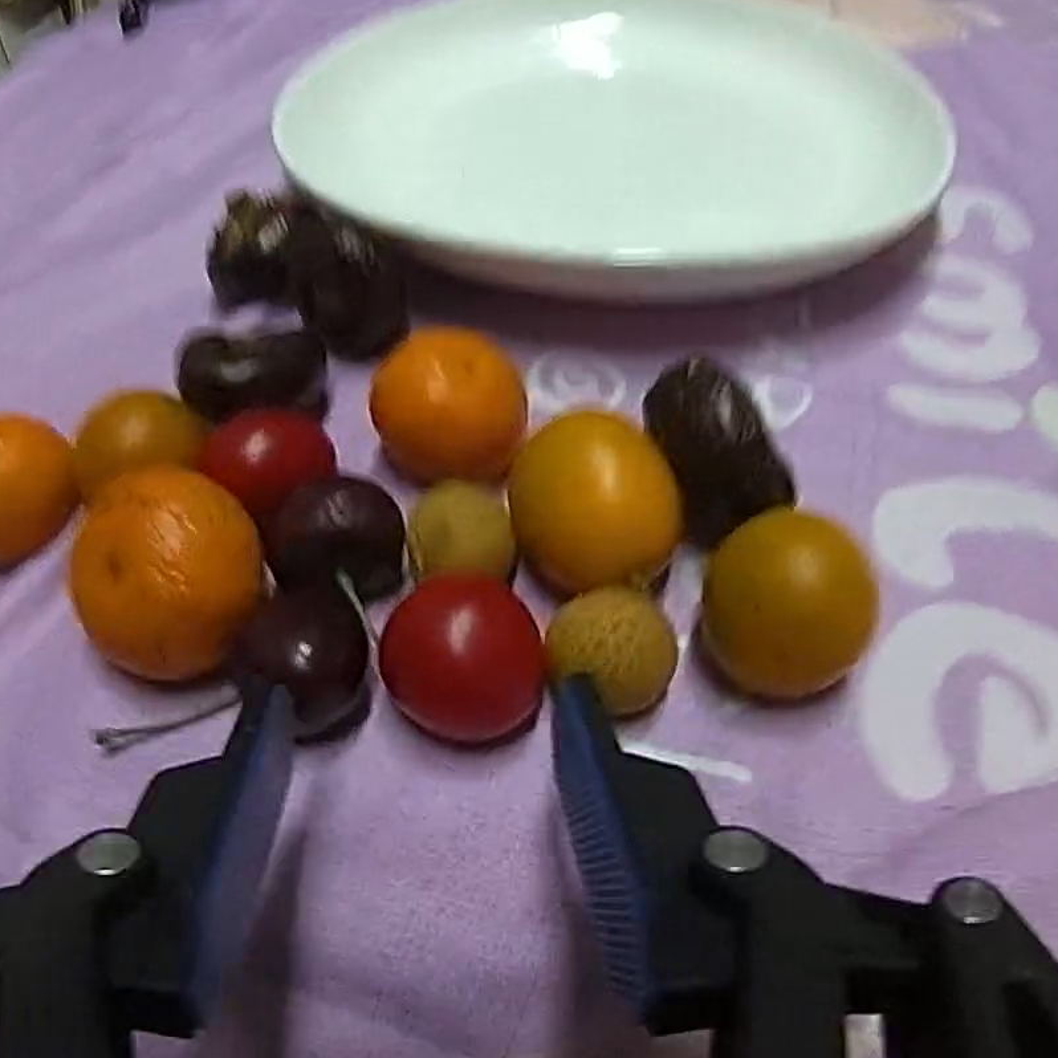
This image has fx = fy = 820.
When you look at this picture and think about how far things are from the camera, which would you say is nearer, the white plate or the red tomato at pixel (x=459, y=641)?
In this photo, of the white plate and the red tomato at pixel (x=459, y=641), the one closer to the camera is the red tomato.
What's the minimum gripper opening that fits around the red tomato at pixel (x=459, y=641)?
A gripper closing on the red tomato at pixel (x=459, y=641) needs an opening of about 1.2 inches.
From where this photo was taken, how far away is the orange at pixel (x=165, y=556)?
Seen from the camera, the orange at pixel (x=165, y=556) lies at a depth of 6.1 inches.
